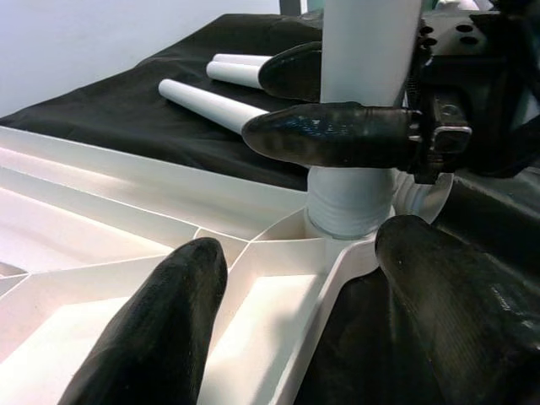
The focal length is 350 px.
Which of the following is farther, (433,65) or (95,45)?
(95,45)

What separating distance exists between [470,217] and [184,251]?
226 millimetres

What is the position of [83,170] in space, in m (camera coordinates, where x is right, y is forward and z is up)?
(-0.181, 0.322, 0.029)

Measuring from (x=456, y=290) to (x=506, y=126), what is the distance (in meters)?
0.095

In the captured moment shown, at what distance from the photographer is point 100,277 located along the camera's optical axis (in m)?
0.209

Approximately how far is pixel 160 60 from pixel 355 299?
1.682ft

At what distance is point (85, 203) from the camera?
0.273 m

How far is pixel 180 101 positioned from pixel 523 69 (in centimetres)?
37.5

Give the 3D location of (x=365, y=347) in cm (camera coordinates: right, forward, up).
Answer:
(5.0, 18.6, -8.0)

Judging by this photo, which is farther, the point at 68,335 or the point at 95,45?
the point at 95,45

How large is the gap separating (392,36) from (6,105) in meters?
0.589

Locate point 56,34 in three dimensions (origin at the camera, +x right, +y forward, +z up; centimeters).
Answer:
(-33.0, 51.5, 25.3)

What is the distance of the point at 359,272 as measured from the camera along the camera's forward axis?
0.214 metres

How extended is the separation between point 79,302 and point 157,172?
4.66 inches

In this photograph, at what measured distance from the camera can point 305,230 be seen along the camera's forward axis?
0.221 meters

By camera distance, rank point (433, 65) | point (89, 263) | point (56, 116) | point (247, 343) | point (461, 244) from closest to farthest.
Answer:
point (461, 244), point (433, 65), point (247, 343), point (89, 263), point (56, 116)

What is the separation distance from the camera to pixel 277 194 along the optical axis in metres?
0.248

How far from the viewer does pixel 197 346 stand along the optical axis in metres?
0.073

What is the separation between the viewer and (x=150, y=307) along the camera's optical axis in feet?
0.211

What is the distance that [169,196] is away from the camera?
0.288 meters

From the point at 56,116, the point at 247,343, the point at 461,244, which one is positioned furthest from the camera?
the point at 56,116

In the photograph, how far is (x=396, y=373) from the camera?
175 mm
